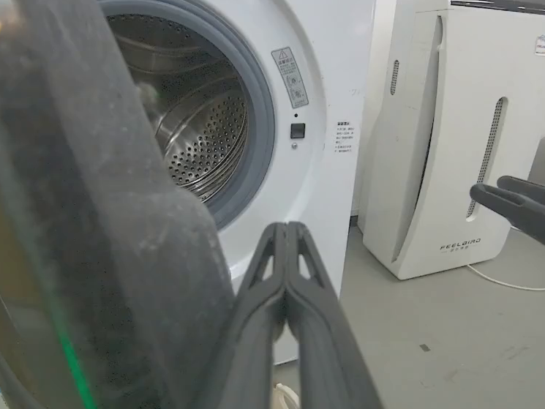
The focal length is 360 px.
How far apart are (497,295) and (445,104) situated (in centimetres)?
55.0

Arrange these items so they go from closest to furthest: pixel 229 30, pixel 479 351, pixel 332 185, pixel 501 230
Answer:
1. pixel 229 30
2. pixel 332 185
3. pixel 479 351
4. pixel 501 230

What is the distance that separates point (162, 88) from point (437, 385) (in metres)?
0.841

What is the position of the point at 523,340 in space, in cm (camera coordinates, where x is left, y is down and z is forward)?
(-58.1, 31.7, 78.1)

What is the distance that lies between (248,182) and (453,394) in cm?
57.0

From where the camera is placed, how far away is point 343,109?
51.1 centimetres

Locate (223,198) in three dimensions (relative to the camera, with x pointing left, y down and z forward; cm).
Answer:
(7.4, -0.9, 54.3)

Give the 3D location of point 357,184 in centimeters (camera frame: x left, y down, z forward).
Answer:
(-28.4, -6.7, 120.1)

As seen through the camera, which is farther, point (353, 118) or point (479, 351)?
point (479, 351)

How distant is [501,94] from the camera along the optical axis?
0.783m

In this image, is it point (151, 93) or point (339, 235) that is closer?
point (339, 235)

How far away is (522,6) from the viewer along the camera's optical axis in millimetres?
715

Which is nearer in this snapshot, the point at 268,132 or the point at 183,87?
the point at 268,132

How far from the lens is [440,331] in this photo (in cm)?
81.4

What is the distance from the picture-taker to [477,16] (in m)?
0.693

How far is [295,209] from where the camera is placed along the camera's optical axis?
1.864ft

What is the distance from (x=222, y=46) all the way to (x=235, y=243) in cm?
28.3

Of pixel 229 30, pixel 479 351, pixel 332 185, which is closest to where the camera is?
pixel 229 30

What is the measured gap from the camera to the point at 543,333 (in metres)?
0.797

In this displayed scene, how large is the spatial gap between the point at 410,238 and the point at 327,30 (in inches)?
24.63

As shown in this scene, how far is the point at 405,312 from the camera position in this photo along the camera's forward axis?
2.855ft

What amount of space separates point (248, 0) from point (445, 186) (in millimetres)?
642

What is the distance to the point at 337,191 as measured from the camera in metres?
0.566
